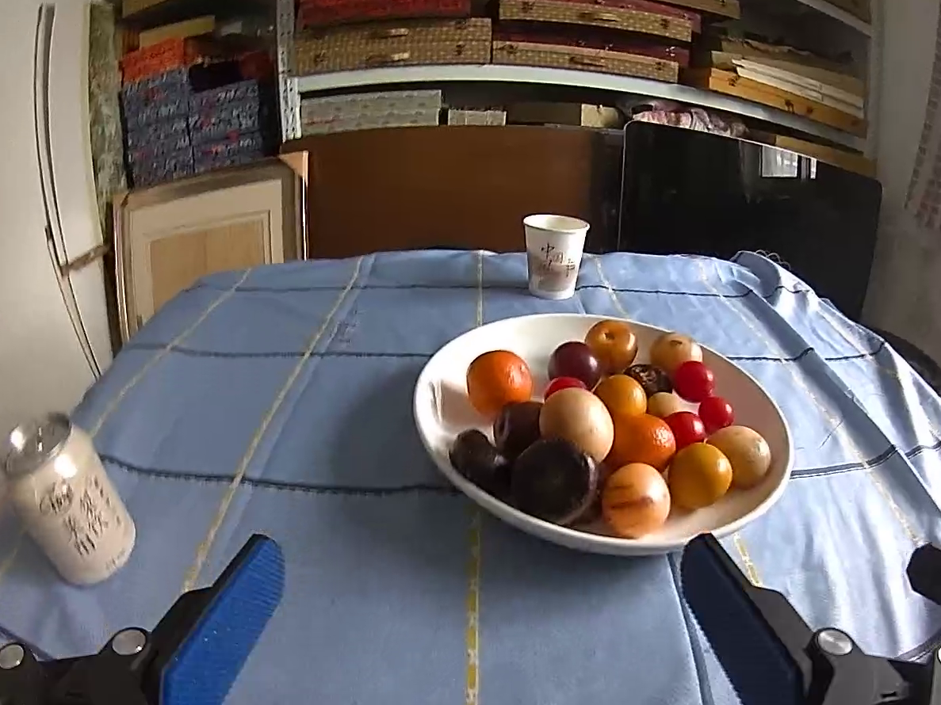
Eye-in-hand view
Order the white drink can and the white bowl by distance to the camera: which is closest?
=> white drink can
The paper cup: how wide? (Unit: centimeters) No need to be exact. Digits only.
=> 6
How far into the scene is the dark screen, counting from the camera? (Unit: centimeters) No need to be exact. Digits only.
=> 116
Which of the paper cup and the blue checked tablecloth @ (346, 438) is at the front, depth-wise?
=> blue checked tablecloth
